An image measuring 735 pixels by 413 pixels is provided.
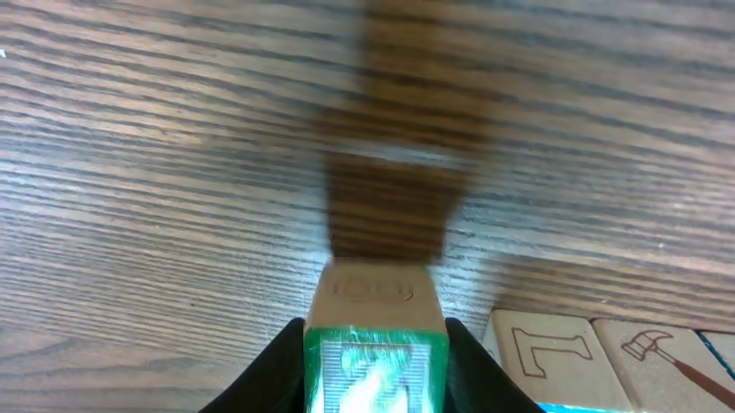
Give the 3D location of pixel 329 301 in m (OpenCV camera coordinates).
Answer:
(-0.009, 0.022, 0.087)

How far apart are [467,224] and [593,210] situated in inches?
1.23

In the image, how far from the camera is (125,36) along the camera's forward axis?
0.085 metres

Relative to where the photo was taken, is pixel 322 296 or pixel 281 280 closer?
pixel 322 296

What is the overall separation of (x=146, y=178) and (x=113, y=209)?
1.8 cm

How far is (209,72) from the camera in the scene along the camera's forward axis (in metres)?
0.087

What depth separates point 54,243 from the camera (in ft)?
0.398

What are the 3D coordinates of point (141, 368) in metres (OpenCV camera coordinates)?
(-0.094, 0.067, 0.153)

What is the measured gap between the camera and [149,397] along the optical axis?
0.538 feet

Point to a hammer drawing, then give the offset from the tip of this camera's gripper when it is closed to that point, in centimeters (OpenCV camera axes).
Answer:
[664, 351], offset (8.3, 0.6, 0.7)

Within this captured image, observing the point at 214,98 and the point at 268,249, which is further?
the point at 268,249

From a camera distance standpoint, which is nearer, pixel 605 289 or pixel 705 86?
pixel 705 86

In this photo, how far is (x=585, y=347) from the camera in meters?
0.103

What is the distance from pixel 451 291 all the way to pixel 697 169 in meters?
0.068

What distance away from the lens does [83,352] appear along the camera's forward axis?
0.498 feet

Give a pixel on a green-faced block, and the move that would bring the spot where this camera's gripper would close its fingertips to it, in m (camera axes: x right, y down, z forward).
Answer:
(373,343), offset (0.002, -0.005, -0.018)

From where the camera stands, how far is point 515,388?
0.062 metres

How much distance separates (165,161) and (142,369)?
0.103 meters

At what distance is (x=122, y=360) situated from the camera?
152 millimetres
